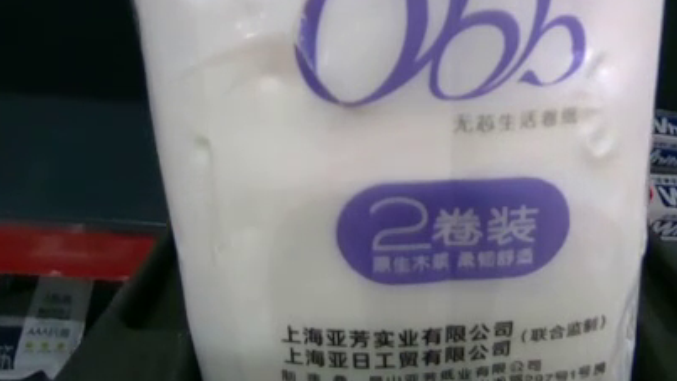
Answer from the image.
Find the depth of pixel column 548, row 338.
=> 0.073 meters
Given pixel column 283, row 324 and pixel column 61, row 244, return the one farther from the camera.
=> pixel column 61, row 244
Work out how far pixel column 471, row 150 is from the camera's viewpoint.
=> 0.066 meters
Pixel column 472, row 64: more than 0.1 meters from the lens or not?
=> no
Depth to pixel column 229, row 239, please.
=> 0.072 meters
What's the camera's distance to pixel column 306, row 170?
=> 0.067 meters
